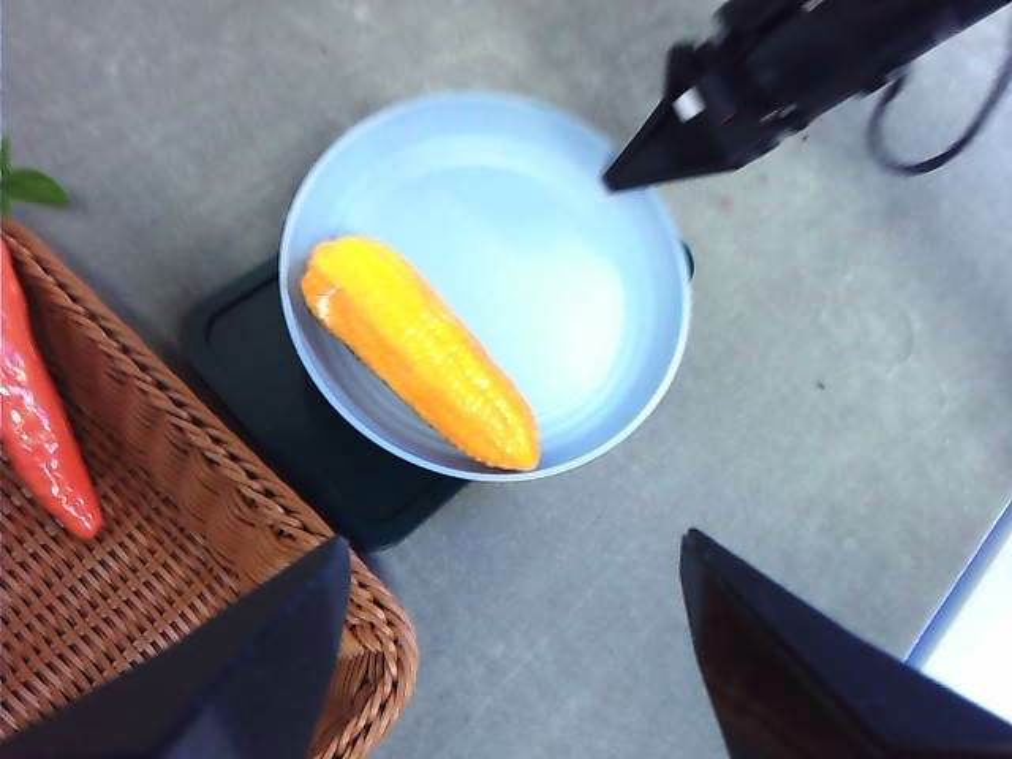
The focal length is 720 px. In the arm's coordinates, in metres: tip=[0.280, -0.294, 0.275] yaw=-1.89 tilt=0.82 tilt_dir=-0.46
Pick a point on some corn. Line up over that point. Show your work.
Corn: pixel (418, 351)
Going straight down, the gripper lands at: (446, 667)
Gap right in the picture ≈ -0.022 m
Gap up in the picture ≈ 0.127 m
Picture right, in the arm's axes = (cos(yaw), sin(yaw)) = (cos(-1.89), sin(-1.89)) = (-0.314, -0.949)
Picture up, in the arm's axes = (-sin(yaw), cos(yaw)) = (0.949, -0.314)
Move = gap right × picture right + gap up × picture up = -0.022 × (-0.314, -0.949) + 0.127 × (0.949, -0.314) = (0.127, -0.019) m
Target = tip + move = (0.280, -0.294) + (0.127, -0.019) = (0.407, -0.313) m
Distance to move = √(0.127² + (-0.019)²) = 0.128 m
Already lined up (within 0.02 m)? 0.128 ≥ 0.02, so no
